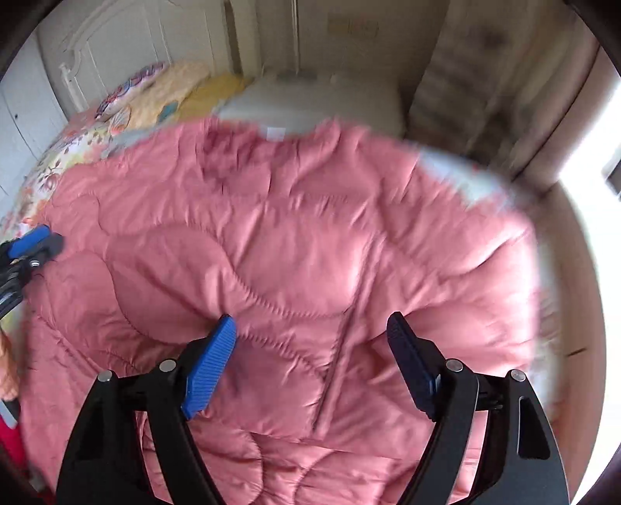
Question: Depth ordering question: the surface at x=361, y=137 in front of the surface at x=186, y=334 relative to the camera? Write 1 for yes and 0 for no.
Answer: 0

Question: Estimate the distance that separates the surface at x=241, y=131 and the surface at x=444, y=160.
Answer: 25.3 cm.

Question: what depth is the surface at x=289, y=191 at
Answer: 20.0 cm.

Question: Please determine how far apart the surface at x=186, y=334 and the surface at x=361, y=137 are.
Answer: 23.5 cm.

Question: Relative to the surface at x=248, y=322, how far back does the surface at x=444, y=160 sit?
Answer: 10.5 cm.

Question: Is the surface at x=241, y=131 out past 52 cm from the camera? Write 1 for yes and 0 for no.
Answer: 0

Question: So how far away from us is the surface at x=262, y=392 in this picture?
Answer: 13.0 cm.

